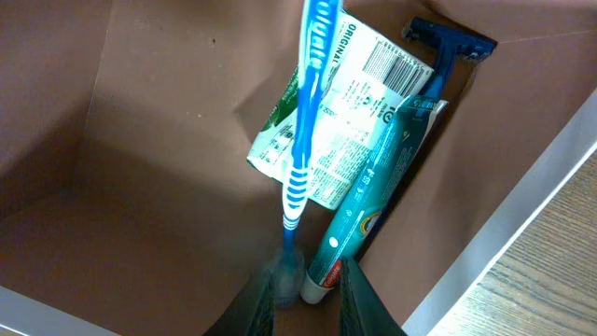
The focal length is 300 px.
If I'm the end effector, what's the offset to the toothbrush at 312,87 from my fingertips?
6 mm to the right, then 49 mm up, then 54 mm forward

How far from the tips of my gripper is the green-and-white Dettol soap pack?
94 mm

